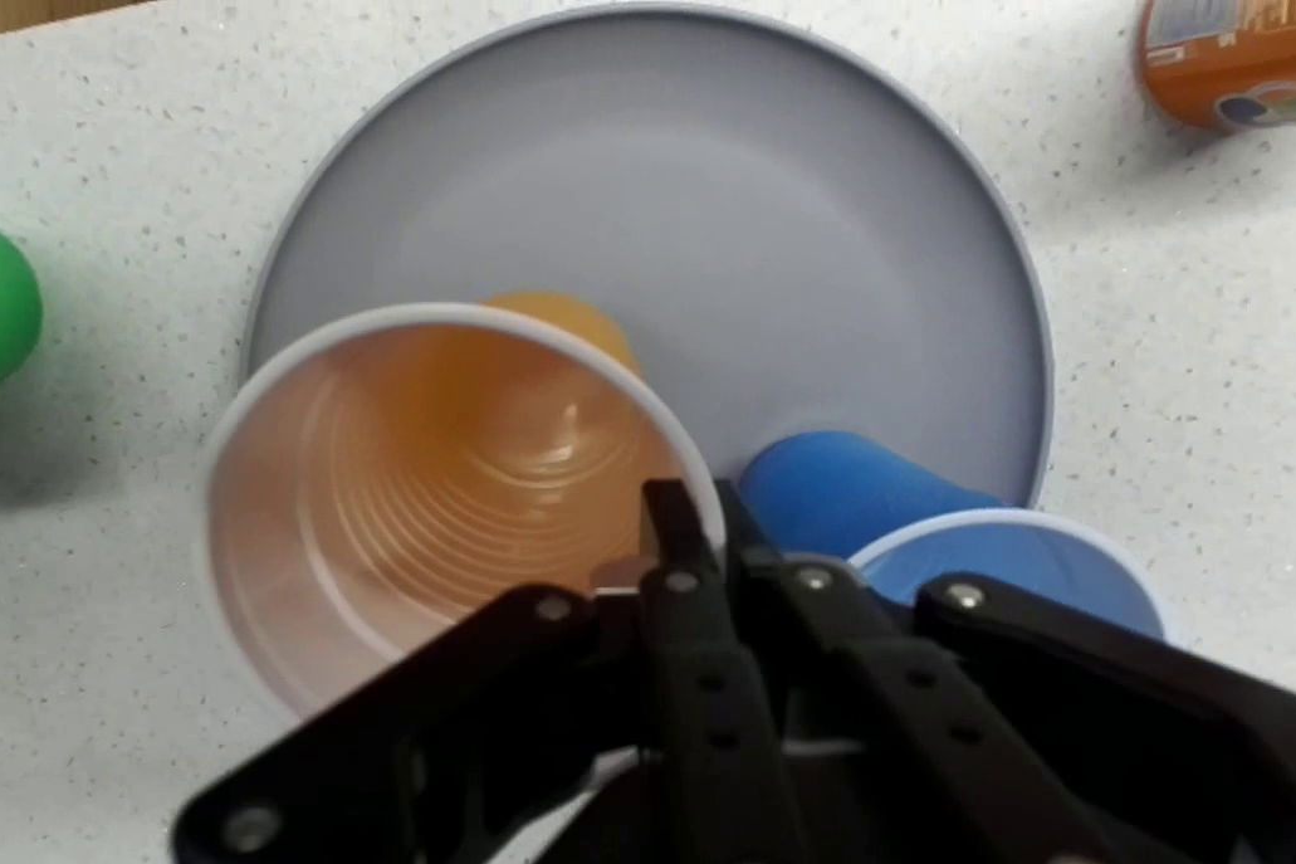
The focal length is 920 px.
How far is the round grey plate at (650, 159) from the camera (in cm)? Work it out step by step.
True size ≈ 22.8 cm
Edge pixels: (331, 153), (1043, 317)
Size in pixels = √((1043 − 331)² + (317 − 153)²) = 731 px
Depth = focal length × true size / size in pixels = 920 × 22.8 / 731 = 28.7 cm
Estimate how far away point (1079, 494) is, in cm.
31.6
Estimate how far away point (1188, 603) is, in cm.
32.4
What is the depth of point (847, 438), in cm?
30.0
